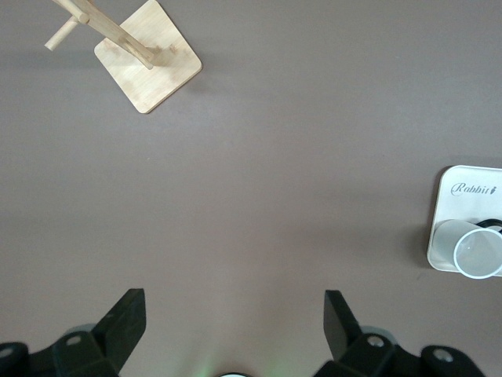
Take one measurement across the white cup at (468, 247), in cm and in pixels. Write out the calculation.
True size ≈ 9.1 cm
Edges: (461, 273), (475, 225)
Size in the image = √((475 − 461)² + (273 − 225)²) = 50 px
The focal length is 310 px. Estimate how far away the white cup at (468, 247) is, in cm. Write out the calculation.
Depth = focal length × true size / size in the image = 310 × 9.1 / 50 = 56.4 cm
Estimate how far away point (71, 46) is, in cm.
61.4
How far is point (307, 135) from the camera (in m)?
0.614
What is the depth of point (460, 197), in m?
0.613
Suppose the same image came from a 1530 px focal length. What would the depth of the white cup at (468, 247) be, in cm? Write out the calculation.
Depth = focal length × true size / size in the image = 1530 × 9.1 / 50 = 278.5 cm
